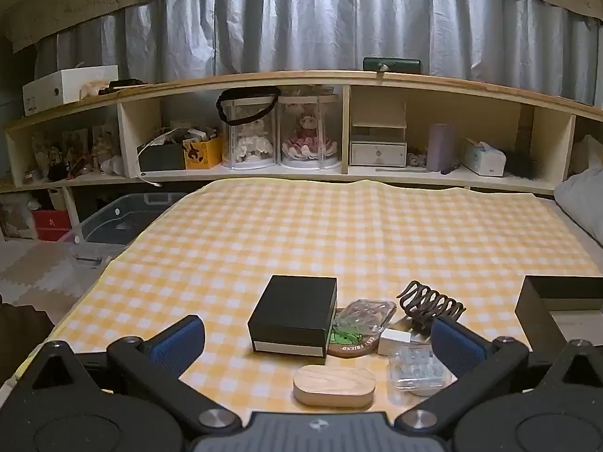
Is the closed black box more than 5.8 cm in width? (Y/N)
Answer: Y
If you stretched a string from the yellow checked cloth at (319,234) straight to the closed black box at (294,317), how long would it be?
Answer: 30.6 cm
